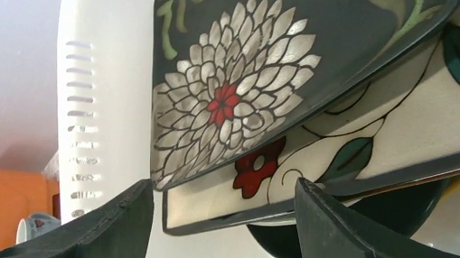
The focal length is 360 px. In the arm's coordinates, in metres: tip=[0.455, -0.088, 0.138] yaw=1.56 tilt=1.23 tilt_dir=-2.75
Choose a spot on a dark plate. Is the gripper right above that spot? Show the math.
Dark plate: pixel (278, 15)
Going straight down, the gripper lands at: (273, 190)
Gap right in the image ≈ 0.002 m
Gap up in the image ≈ 0.092 m
Image right, in the arm's axes = (cos(yaw), sin(yaw)) = (cos(1.56), sin(1.56)) = (0.011, 1.000)
Image up, in the arm's axes = (-sin(yaw), cos(yaw)) = (-1.000, 0.011)
Move = gap right * image right + gap up * image up = 0.002 * (0.011, 1.000) + 0.092 * (-1.000, 0.011) = (-0.092, 0.003) m
New position = tip + move = (0.455, -0.088) + (-0.092, 0.003) = (0.363, -0.085) m
Distance to move = sqrt((-0.092)^2 + 0.003^2) = 0.092 m
Lined up (within 0.02 m)? 0.092 >= 0.02, so no
